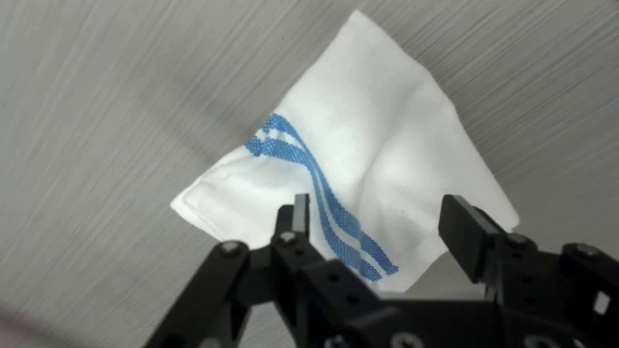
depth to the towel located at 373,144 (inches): 7
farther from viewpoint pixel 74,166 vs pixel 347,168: pixel 74,166
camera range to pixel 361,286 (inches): 4
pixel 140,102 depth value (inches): 8
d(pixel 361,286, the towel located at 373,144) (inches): 4
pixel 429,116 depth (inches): 7
